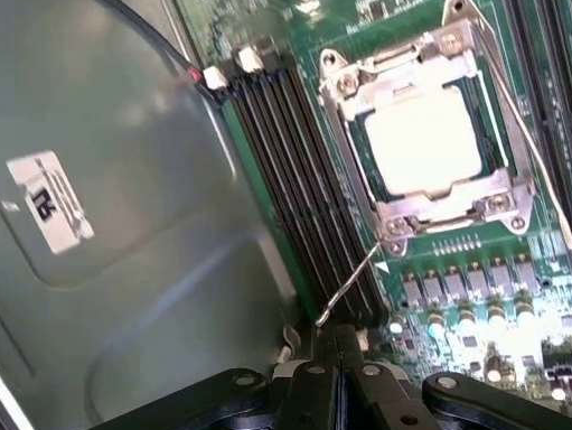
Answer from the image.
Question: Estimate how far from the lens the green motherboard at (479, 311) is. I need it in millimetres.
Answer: ~215 millimetres.

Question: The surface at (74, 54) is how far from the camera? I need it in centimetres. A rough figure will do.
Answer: ~16 centimetres.

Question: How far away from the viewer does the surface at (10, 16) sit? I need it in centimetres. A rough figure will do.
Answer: ~14 centimetres.

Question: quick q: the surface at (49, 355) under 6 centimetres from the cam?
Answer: No.

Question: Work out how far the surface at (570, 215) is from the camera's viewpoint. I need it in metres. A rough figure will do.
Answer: ~0.18 metres.

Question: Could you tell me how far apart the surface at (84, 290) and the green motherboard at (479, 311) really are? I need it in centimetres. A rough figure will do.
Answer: ~18 centimetres.

